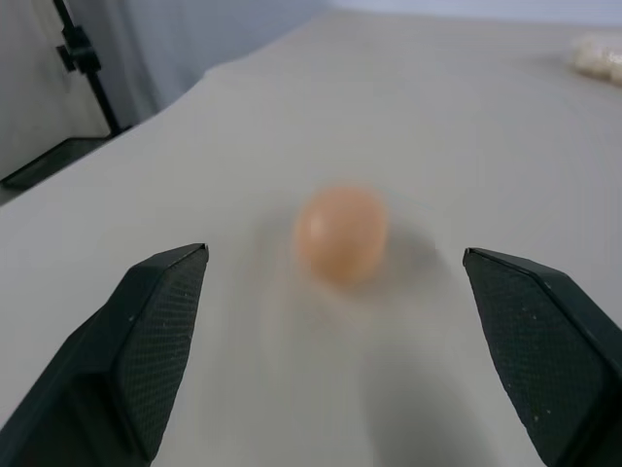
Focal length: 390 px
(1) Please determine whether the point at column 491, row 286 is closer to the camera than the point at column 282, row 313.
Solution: Yes
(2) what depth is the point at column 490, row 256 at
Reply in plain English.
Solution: The camera is separated from the point at column 490, row 256 by 90 millimetres.
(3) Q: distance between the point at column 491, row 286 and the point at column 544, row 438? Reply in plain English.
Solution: Between the point at column 491, row 286 and the point at column 544, row 438, the distance is 32 millimetres.
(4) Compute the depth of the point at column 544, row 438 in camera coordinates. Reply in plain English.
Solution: The distance from the camera to the point at column 544, row 438 comes out to 68 millimetres.
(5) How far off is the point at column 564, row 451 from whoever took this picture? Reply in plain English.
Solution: Relative to the camera, the point at column 564, row 451 sits at a depth of 63 millimetres.
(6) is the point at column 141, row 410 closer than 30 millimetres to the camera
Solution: No
